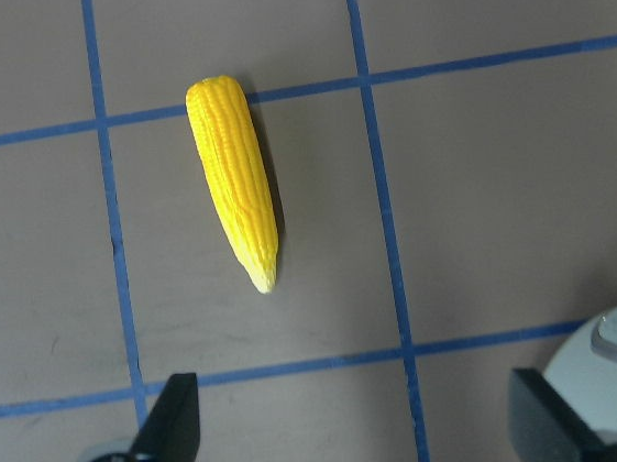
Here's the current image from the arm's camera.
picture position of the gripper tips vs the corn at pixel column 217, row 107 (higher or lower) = lower
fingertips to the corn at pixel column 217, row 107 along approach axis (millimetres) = 263
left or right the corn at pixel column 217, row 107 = left
